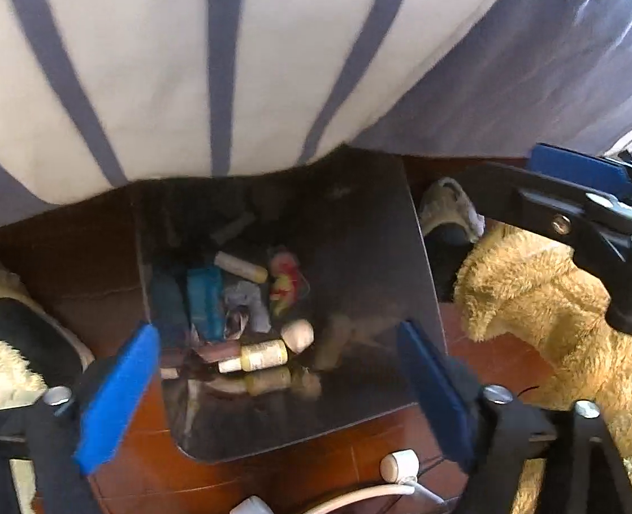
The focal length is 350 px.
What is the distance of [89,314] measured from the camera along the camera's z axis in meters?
0.353

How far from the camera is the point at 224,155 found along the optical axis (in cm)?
16.2

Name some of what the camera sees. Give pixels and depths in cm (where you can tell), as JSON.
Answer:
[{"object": "tan plush", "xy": [555, 307], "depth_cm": 29.4}, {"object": "dark clear-walled trash bin", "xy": [368, 263]}, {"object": "teal packet", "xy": [204, 297], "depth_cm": 38.1}]

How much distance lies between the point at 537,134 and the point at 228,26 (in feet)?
0.883

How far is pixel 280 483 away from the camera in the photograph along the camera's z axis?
394mm

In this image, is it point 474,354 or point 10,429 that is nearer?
point 10,429

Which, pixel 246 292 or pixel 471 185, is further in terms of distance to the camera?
pixel 246 292

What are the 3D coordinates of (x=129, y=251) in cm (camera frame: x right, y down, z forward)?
(-22.5, -0.3, 38.0)

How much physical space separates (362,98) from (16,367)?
0.311m

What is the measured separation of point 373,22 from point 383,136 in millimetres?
124

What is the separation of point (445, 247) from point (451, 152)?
218 millimetres

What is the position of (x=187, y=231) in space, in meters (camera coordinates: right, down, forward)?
(-0.153, -0.030, 0.397)

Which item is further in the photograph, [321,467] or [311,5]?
[321,467]

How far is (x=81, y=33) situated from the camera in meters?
0.064

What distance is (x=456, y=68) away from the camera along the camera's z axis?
140mm

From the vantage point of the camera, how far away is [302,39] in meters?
0.100

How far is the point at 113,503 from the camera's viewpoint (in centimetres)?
32.1

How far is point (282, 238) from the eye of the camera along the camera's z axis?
435mm
